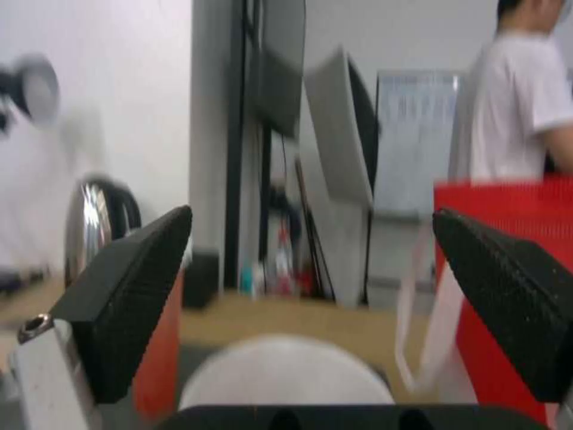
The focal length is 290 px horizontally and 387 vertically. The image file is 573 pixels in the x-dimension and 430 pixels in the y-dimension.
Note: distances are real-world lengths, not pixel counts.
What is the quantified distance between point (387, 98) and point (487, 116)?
1604 mm

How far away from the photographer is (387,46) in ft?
8.140

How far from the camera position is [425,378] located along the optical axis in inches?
10.40

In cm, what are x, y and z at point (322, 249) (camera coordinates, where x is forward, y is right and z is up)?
(287.6, 33.2, -26.9)

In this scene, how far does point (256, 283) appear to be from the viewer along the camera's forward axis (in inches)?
48.91

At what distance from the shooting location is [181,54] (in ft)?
2.532

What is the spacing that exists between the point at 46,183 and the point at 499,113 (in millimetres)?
1489

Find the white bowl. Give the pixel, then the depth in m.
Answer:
(283, 370), 0.423 m

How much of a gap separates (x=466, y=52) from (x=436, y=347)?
274.2 centimetres

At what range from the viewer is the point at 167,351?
16.10 inches

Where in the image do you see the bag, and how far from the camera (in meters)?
[537,212], 0.187 meters

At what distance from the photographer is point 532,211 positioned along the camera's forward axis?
18.9cm

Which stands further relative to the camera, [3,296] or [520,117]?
[520,117]

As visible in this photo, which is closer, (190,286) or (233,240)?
(190,286)

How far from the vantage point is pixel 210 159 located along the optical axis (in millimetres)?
934

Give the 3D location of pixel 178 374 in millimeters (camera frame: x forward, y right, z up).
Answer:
(533, -203, -224)

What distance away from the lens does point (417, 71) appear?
2.449 metres

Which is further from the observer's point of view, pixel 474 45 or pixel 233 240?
pixel 474 45

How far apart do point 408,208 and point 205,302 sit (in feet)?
7.377
